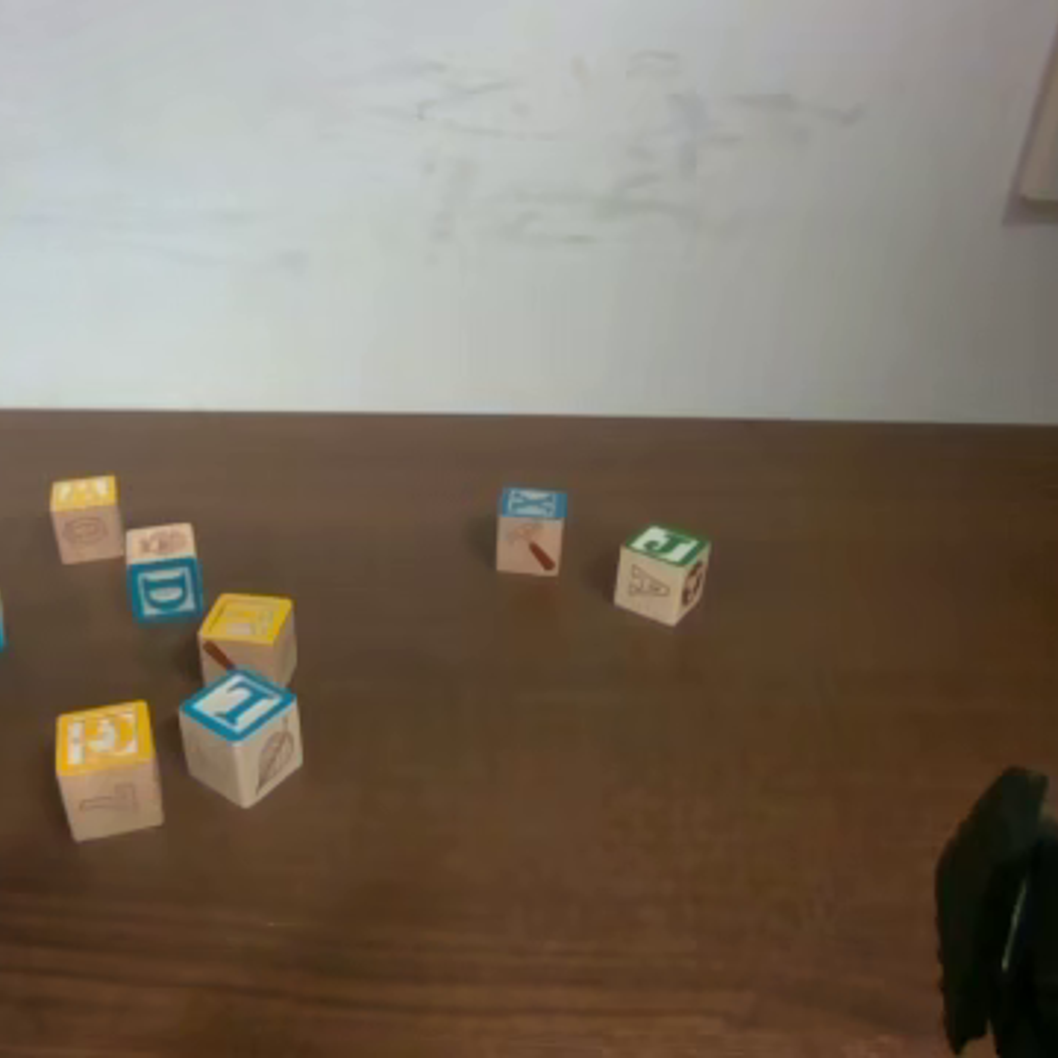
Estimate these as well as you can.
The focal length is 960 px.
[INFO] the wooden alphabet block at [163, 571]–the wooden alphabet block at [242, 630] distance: 7 centimeters
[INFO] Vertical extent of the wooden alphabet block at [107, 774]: 3 centimeters
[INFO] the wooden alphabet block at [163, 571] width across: 3 centimeters
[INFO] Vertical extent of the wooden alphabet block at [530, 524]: 3 centimeters
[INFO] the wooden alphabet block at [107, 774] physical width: 3 centimeters
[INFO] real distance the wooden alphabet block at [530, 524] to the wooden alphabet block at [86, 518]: 22 centimeters
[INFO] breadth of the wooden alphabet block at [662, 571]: 4 centimeters
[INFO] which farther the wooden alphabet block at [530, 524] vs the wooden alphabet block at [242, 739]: the wooden alphabet block at [530, 524]
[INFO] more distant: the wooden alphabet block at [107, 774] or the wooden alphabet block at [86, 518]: the wooden alphabet block at [86, 518]
